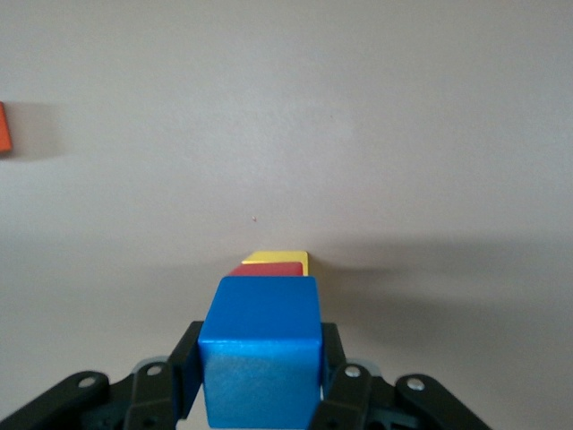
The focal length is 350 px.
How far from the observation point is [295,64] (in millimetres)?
304

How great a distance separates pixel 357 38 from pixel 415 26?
0.05 m

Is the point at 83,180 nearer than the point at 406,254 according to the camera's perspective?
No

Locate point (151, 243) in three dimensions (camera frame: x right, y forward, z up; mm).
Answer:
(-134, 339, -26)

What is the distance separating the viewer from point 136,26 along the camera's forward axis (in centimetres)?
32.1

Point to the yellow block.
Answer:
[278, 256]

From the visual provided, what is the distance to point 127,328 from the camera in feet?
1.16

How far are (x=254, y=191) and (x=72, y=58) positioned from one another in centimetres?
22.0

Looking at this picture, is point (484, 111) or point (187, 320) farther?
point (187, 320)

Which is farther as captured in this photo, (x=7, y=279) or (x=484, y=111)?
(x=7, y=279)

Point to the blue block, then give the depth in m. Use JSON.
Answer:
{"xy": [260, 350], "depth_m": 0.132}

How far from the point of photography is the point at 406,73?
11.53 inches

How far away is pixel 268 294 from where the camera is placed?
16.5 centimetres

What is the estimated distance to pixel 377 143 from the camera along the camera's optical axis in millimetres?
302

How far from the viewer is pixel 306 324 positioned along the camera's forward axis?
142 millimetres

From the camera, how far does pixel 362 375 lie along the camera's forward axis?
0.370 feet

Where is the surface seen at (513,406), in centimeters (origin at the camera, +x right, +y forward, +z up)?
(20.0, 30.6, -16.9)

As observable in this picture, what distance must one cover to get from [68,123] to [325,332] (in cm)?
33.5

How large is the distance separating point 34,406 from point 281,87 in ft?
0.91
